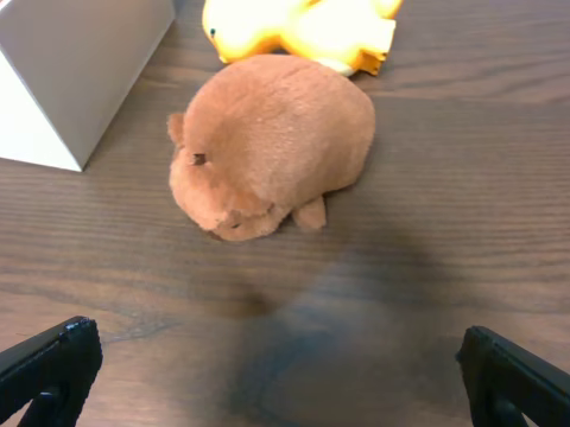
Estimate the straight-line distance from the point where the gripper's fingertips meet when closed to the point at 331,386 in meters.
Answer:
0.10

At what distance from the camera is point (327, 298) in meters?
0.21

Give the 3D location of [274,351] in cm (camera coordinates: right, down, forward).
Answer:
(-0.5, 6.9, 19.1)

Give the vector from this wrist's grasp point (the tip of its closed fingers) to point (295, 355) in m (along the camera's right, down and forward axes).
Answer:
(0.007, 0.036, 0.095)

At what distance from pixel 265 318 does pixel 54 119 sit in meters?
0.16

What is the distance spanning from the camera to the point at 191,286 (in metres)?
0.21

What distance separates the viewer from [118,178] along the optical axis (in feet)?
0.80

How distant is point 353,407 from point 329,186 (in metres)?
0.11

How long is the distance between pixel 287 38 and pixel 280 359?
0.21m

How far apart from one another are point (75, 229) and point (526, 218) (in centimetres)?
27.2

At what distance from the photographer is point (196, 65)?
12.08 inches

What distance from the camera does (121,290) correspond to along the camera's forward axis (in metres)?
0.20

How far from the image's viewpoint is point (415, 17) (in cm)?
35.4

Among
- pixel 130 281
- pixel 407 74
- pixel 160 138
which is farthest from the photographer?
pixel 407 74

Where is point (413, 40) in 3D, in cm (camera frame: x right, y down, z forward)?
(11.1, -15.0, 33.4)

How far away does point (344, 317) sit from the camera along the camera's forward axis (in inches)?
7.94

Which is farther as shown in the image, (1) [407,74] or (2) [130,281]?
(1) [407,74]

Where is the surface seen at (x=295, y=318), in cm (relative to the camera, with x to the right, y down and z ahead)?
(0.5, 5.5, 20.0)

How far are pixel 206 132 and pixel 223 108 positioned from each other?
0.044ft

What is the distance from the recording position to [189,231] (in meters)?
0.23

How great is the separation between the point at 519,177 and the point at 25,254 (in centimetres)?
30.9

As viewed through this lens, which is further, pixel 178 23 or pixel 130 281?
pixel 178 23

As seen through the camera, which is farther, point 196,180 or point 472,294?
point 472,294

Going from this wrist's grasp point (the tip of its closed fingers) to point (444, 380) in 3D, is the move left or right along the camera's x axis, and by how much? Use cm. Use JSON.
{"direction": "right", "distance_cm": 7.9}

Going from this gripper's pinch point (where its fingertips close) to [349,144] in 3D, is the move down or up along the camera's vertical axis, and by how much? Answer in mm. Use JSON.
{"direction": "up", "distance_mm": 70}

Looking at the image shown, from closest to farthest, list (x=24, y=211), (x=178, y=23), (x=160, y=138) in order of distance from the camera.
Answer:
(x=24, y=211), (x=160, y=138), (x=178, y=23)

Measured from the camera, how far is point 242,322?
198 mm
